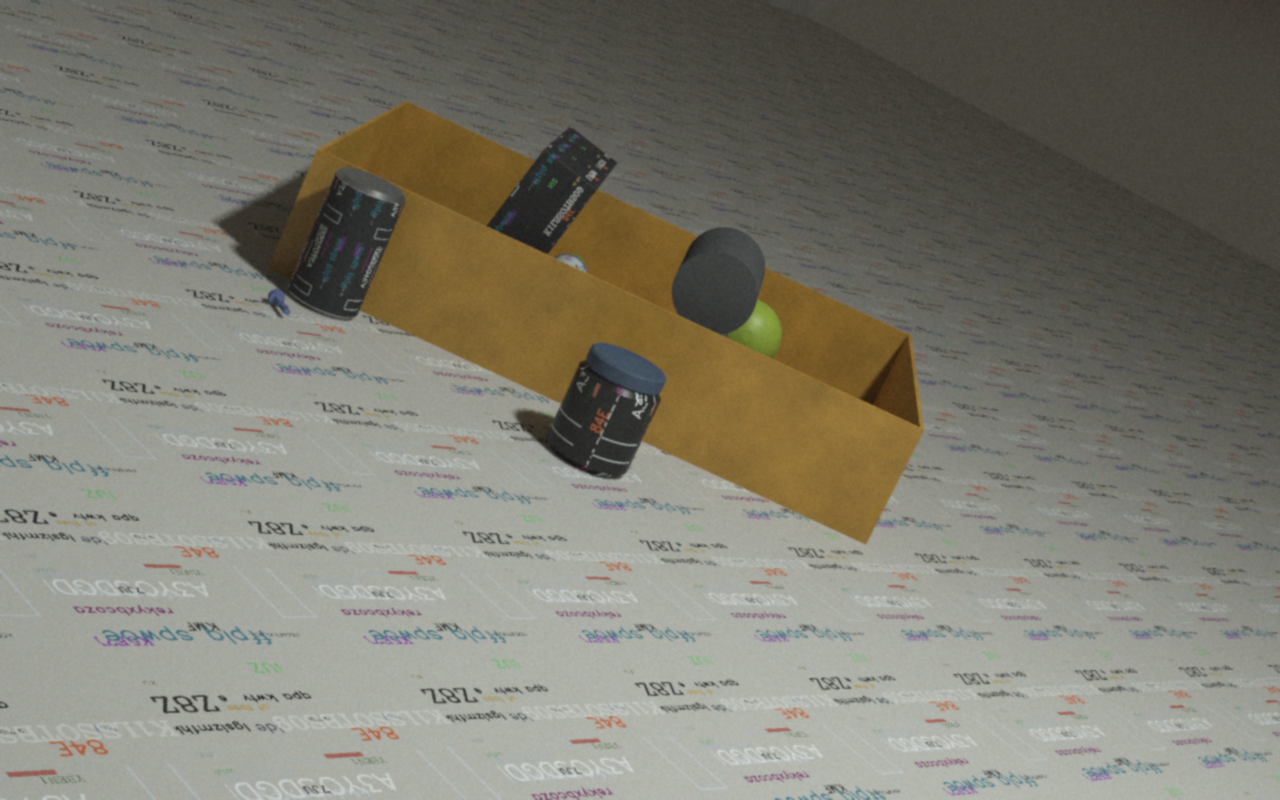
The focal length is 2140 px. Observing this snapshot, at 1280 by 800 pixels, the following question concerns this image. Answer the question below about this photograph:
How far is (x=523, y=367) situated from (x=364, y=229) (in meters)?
0.198

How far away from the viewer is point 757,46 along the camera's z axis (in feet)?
18.979

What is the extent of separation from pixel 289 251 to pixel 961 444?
903 mm

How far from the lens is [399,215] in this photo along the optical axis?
1.886m

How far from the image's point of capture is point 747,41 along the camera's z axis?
19.006ft

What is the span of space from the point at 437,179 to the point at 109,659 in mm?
1221

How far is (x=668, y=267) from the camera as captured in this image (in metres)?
2.314

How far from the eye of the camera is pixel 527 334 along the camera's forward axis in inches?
76.29

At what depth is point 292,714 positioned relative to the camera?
118.7cm

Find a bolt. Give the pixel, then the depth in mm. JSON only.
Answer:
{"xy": [278, 300], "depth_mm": 1840}

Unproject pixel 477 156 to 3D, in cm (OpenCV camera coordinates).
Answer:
(-17.5, -26.2, 230.4)

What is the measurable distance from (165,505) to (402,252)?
0.601 m

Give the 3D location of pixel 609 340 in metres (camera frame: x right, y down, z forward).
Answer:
(-0.028, -0.054, 1.932)

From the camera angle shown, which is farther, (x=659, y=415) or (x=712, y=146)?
(x=712, y=146)

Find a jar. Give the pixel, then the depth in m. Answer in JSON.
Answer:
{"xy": [606, 410], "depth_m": 1.779}

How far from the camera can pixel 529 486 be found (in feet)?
5.596

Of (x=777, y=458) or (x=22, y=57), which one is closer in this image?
(x=777, y=458)

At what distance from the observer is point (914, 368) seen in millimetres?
2156
